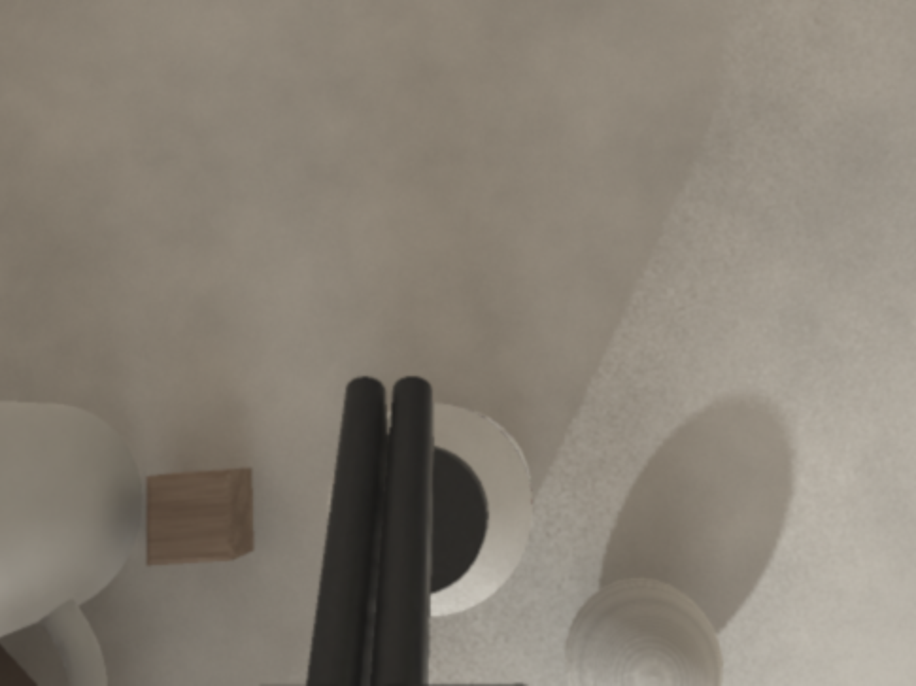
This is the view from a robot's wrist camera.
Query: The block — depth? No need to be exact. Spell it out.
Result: Twenty-eight centimetres.
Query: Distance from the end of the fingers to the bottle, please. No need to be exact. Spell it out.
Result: Seven centimetres.
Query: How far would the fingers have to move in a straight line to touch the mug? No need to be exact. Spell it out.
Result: Fourteen centimetres.
